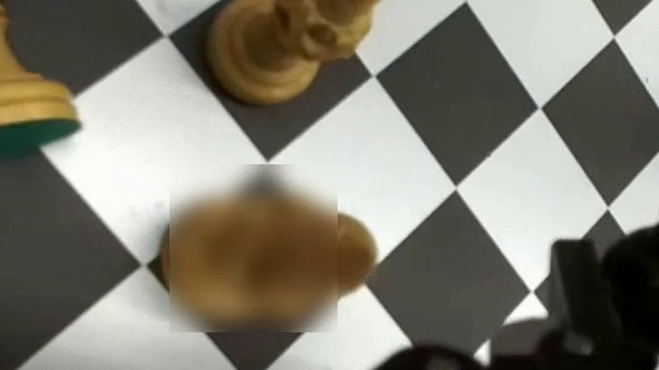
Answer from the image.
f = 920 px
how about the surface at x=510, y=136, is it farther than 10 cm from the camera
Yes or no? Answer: Yes.
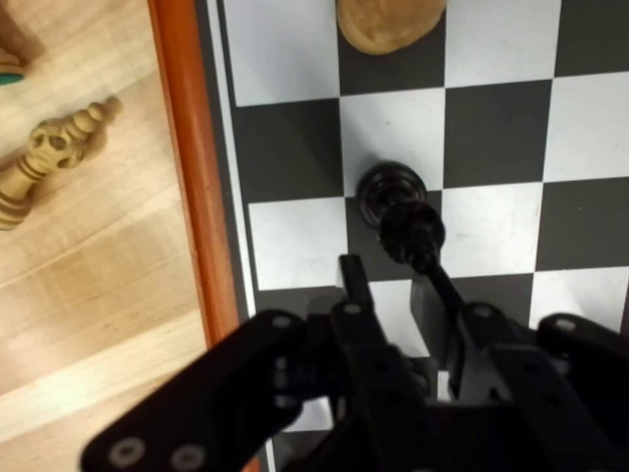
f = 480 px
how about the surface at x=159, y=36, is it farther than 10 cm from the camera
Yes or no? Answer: Yes.
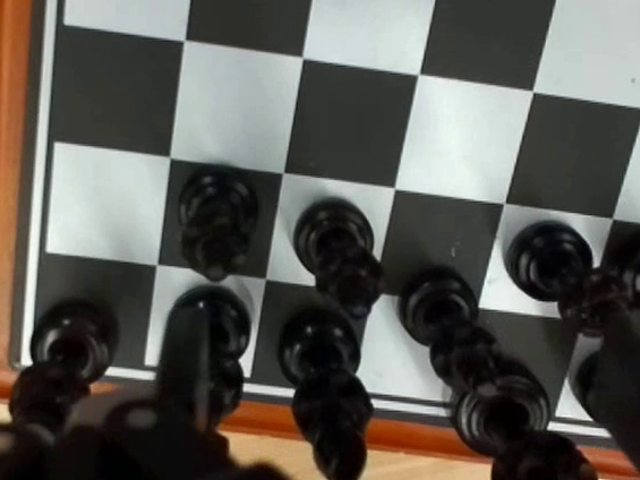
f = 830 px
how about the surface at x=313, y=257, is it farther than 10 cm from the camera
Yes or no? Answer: Yes.
